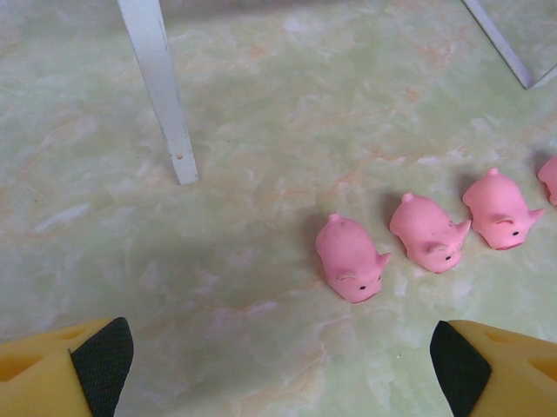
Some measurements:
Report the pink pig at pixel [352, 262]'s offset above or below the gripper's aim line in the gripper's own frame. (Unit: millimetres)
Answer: Down 39 mm.
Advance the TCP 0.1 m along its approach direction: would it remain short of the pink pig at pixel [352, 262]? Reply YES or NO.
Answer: NO.
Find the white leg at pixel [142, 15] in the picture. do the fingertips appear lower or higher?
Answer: Lower.
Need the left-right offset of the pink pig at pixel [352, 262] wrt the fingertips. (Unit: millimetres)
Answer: Right 36 mm.
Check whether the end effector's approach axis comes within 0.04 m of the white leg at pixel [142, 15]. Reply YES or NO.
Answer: NO.
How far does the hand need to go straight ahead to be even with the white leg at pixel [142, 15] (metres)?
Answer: 0.051 m.
